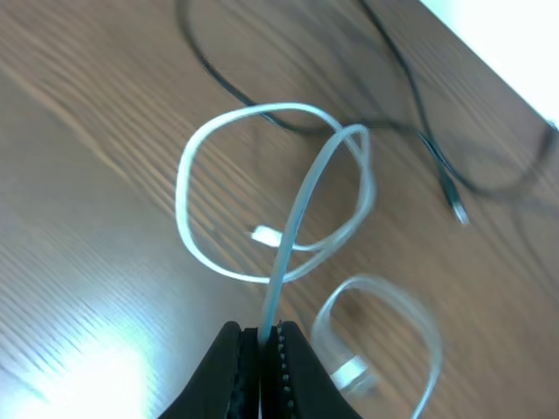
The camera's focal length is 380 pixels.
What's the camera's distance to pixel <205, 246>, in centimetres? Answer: 35.8 centimetres or so.
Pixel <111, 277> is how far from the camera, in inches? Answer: 13.4 inches.
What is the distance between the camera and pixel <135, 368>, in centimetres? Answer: Roughly 33.6 centimetres.
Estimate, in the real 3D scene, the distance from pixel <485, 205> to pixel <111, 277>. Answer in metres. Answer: Looks like 0.388 metres.
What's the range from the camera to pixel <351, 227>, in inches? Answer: 15.2 inches from the camera.
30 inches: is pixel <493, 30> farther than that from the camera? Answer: no
